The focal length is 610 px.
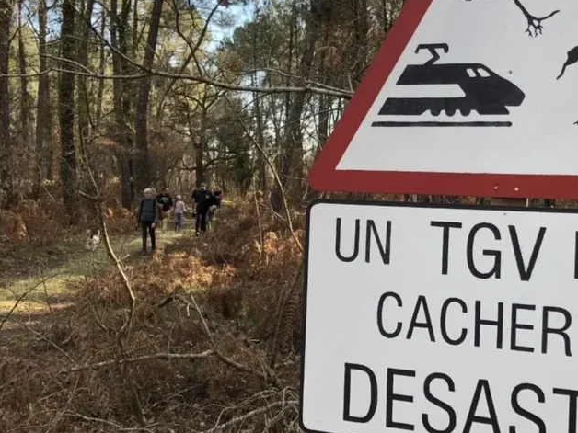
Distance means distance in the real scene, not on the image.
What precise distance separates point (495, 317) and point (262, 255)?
715 centimetres

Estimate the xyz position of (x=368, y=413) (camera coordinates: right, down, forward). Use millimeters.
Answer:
(163, 402, 1242)

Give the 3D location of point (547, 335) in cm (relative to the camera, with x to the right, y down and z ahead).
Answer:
(48, 22, 110)

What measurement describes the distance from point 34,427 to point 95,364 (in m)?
0.85

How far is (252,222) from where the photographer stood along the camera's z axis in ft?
39.7

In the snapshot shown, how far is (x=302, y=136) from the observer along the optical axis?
5374 mm

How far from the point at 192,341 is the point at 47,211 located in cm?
1013

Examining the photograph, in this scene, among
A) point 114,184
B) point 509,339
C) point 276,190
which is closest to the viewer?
point 509,339

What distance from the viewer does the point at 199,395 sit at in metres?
4.77

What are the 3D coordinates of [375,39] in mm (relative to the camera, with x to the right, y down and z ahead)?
(645, -1318, 4471)

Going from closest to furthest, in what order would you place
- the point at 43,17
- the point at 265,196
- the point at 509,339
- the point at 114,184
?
the point at 509,339 → the point at 43,17 → the point at 265,196 → the point at 114,184

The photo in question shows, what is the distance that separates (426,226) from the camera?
1.21 metres

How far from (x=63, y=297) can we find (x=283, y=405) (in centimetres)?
431

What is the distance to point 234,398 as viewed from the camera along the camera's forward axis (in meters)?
4.59

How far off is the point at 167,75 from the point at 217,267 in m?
6.73

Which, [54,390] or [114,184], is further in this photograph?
[114,184]

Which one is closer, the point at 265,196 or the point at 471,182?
the point at 471,182

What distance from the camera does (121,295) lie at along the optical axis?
6.75 meters

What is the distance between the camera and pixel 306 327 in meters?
1.32

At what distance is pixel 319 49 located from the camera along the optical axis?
5.02 m

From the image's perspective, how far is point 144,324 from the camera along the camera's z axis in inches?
230

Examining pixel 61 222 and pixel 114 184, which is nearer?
pixel 61 222

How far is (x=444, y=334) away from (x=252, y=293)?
5633mm
